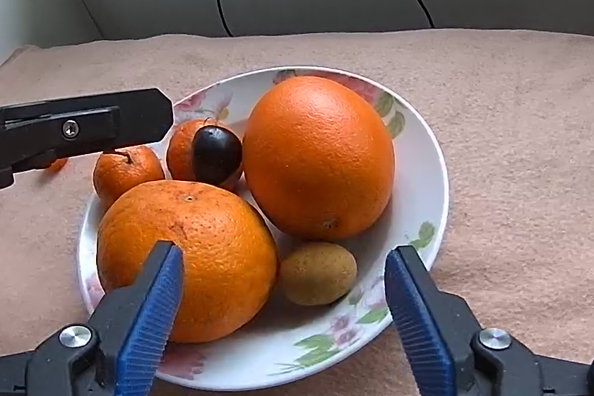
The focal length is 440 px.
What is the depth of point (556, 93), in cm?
22.3
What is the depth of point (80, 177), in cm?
28.7
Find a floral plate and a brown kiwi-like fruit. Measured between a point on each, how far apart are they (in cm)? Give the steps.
Floral plate: pixel (426, 191), depth ~ 17.3 cm
Brown kiwi-like fruit: pixel (318, 274), depth ~ 15.7 cm
Offset across the image ~ 5.5 cm
Depth offset = 17.3 - 15.7 = 1.6 cm
Total distance = sqrt(offset across the image**2 + depth offset**2) = sqrt(5.5**2 + 1.6**2) = 5.7 cm
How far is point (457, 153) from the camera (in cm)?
21.6
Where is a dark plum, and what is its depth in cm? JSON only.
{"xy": [216, 152], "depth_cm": 18.7}
